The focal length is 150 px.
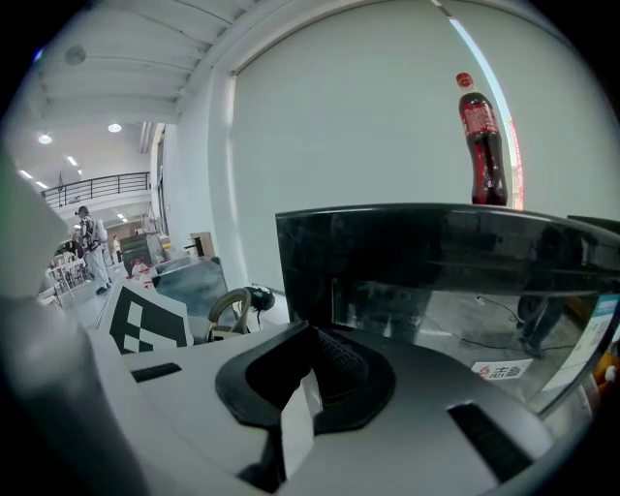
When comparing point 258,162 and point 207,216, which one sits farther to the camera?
point 207,216

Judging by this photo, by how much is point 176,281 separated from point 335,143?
1225 mm

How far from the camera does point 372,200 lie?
0.603m

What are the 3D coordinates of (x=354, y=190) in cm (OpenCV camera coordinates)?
(19.3, -28.0, 63.3)

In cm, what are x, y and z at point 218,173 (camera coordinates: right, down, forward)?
(-71.9, -59.5, 94.1)

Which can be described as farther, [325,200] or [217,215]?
[217,215]

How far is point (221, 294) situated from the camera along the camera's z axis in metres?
1.033

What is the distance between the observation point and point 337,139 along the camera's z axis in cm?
59.8

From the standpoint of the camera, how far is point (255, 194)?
95.2 cm

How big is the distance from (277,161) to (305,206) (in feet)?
1.141

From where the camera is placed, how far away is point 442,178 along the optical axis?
43.5 centimetres

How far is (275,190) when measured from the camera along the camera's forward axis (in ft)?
2.808

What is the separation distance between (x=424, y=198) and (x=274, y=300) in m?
1.090

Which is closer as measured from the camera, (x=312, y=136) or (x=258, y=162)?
(x=312, y=136)

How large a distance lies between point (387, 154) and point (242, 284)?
135.8 cm

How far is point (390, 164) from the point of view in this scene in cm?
52.2

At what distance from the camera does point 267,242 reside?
100.5 cm

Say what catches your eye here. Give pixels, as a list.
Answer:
- bottle (482, 127)
- fridge (437, 261)
